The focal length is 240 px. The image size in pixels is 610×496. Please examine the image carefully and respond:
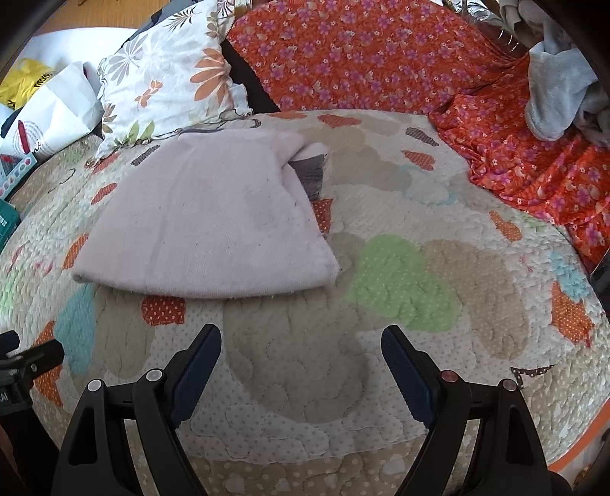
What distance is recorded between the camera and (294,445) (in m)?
0.095

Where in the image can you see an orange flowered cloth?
(381, 57)

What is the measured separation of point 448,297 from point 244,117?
485mm

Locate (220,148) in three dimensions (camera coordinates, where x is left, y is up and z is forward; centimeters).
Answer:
(8.8, 12.4, 22.4)

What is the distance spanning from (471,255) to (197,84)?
0.558m

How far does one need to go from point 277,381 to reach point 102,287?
7.09 inches

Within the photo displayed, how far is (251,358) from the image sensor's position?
0.125 meters

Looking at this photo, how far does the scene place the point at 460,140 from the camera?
328mm

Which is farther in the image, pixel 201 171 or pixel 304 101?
pixel 304 101

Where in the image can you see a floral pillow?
(164, 80)

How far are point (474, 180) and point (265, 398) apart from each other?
374mm

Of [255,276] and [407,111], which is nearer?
[255,276]

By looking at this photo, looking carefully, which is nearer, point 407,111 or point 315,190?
point 315,190

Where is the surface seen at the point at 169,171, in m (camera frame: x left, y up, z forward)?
(0.133, 0.091, 0.197)

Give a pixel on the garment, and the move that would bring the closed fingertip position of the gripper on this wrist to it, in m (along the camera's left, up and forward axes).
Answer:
(206, 221), offset (0.073, 0.067, 0.036)

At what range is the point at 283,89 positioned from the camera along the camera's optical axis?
452 mm

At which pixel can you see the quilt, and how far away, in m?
(419, 267), 0.167 m

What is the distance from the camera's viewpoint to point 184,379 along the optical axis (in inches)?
2.66

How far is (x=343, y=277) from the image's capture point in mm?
162

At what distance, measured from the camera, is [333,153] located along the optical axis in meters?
0.295

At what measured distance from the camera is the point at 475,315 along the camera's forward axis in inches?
5.29
